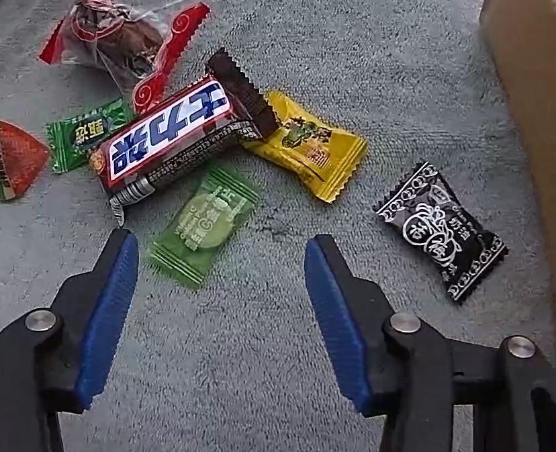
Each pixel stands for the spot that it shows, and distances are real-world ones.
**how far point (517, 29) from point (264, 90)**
10.8 centimeters

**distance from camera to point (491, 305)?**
14.2 centimeters

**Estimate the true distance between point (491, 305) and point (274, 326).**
8.3 centimeters

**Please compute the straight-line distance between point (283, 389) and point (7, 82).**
20.9 centimeters

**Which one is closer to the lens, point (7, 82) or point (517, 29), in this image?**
Point (517, 29)

